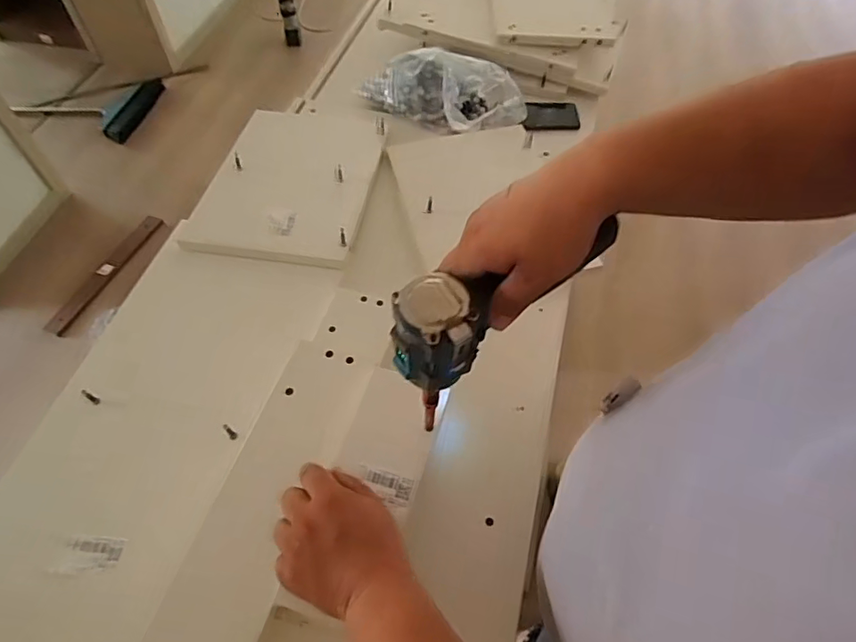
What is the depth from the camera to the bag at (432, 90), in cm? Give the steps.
Opposite edges: (370, 78), (524, 120)
Real size across the line of sight ≈ 29.1 cm
Size in the image = sqrt((524 - 370)^2 + (120 - 78)^2) = 160 px
Focal length ≈ 530 px
Distance from the camera = focal length * real size / size in the image = 530 * 29.1 / 160 = 96.4 cm
